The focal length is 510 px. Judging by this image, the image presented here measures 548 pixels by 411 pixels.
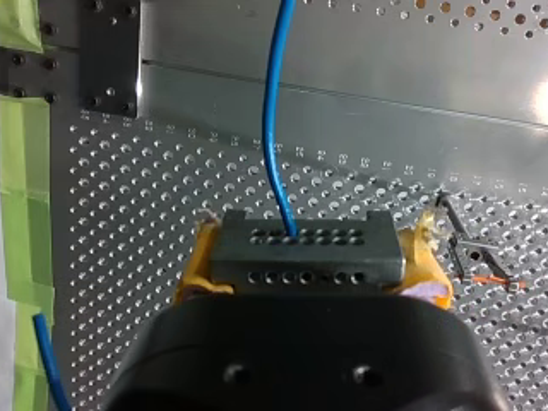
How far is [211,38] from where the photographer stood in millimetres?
454

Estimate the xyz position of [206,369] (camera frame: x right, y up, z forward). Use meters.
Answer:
(-0.010, -0.025, 0.078)

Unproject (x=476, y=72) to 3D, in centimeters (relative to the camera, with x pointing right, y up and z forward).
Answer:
(17.1, 11.2, 42.5)

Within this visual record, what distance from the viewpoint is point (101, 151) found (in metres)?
0.51

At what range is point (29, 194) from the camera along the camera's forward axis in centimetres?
54.0

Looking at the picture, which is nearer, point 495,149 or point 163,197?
point 495,149

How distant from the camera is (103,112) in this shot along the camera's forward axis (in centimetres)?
49.9

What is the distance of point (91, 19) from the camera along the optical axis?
0.47 m

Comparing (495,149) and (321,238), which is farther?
(495,149)

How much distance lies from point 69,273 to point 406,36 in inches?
16.14

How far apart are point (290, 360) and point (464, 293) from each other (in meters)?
0.47

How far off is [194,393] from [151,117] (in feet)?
1.47

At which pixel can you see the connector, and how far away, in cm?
[309,249], 12.2 cm

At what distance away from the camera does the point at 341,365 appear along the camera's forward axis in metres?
0.08

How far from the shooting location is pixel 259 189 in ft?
1.63

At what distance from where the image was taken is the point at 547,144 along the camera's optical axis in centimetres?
43.9

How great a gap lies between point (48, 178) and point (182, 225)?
142mm

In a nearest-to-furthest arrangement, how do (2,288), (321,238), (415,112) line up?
1. (321,238)
2. (415,112)
3. (2,288)
